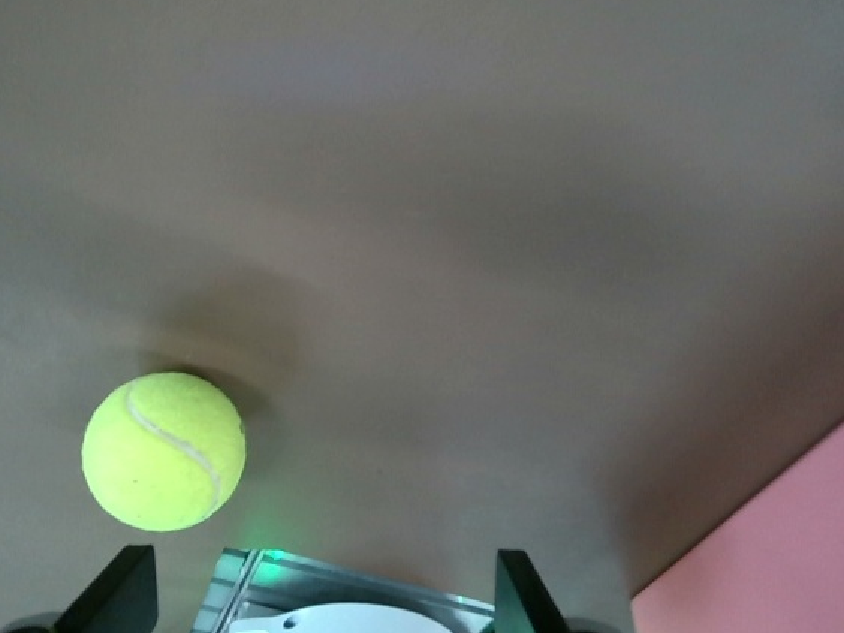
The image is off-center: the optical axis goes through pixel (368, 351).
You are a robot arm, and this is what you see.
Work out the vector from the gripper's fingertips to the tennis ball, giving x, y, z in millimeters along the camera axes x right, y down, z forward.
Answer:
[-68, -20, 62]
